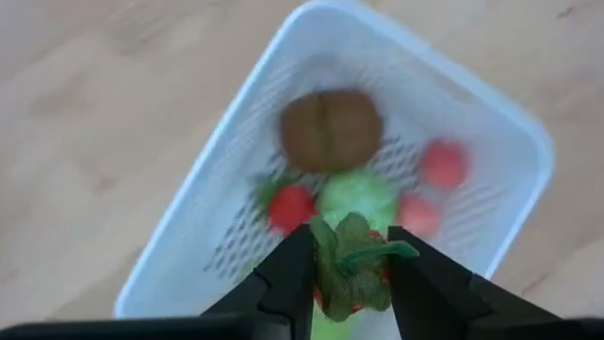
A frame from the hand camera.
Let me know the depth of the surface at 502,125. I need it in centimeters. 20.4 cm.
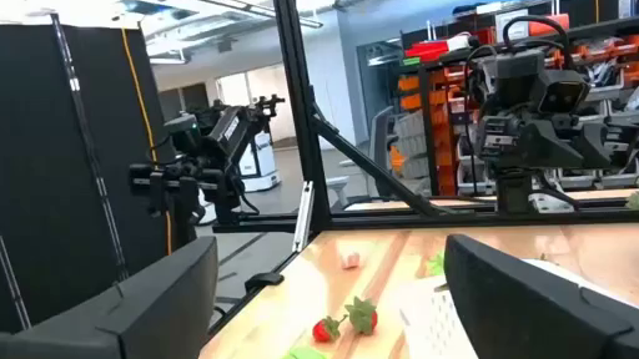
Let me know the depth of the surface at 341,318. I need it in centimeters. 49.7 cm.
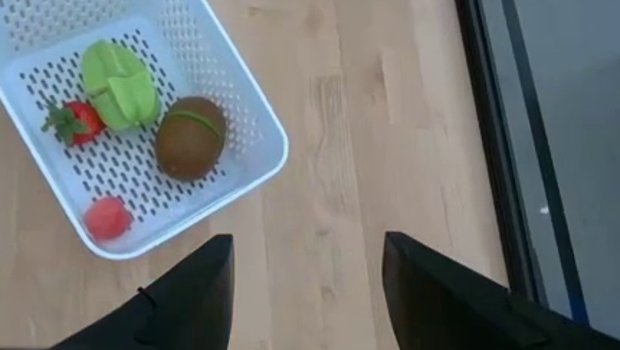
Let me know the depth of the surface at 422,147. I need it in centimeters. 47.4 cm.
